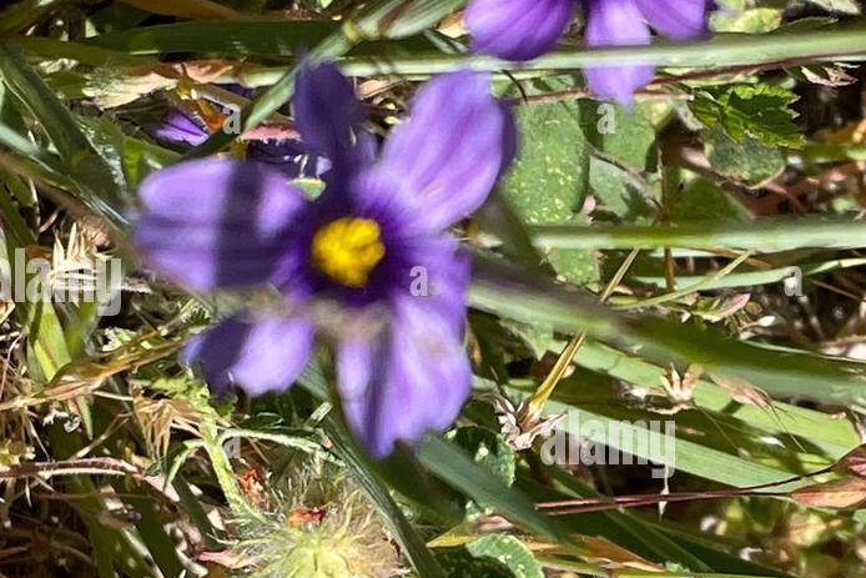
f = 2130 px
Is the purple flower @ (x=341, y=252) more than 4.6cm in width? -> no
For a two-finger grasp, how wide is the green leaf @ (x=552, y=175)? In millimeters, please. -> 7mm
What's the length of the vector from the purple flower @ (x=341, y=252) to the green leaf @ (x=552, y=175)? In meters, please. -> 0.043m
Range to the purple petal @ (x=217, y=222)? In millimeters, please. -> 126mm
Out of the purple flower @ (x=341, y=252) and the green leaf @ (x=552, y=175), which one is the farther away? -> the green leaf
